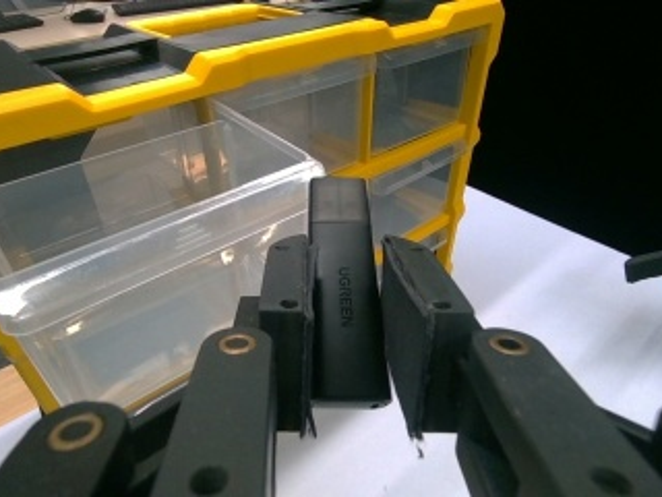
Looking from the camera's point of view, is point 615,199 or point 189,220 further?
point 615,199

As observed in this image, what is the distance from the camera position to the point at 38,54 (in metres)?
0.23

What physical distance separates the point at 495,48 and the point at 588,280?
330 millimetres

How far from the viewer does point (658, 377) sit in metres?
0.45

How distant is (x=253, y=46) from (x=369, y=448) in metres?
0.33

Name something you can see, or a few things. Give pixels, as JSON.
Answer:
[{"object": "black rectangular block marked UGREEN", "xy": [346, 311]}]

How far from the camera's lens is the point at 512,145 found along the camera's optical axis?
1.26 m

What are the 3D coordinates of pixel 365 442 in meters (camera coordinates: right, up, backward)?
(0.029, -0.168, -0.391)

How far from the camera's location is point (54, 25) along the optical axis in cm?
125.9

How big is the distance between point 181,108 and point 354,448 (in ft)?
1.01

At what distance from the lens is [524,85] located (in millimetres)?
1186

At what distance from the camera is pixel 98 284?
127 mm

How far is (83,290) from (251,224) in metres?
0.06

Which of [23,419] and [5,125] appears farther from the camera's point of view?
[23,419]

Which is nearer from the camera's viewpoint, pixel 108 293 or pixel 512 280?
pixel 108 293

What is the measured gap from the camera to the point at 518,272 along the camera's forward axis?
0.57m

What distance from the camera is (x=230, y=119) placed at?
214mm

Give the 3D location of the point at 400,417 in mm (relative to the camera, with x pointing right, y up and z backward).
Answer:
(62, -153, -411)
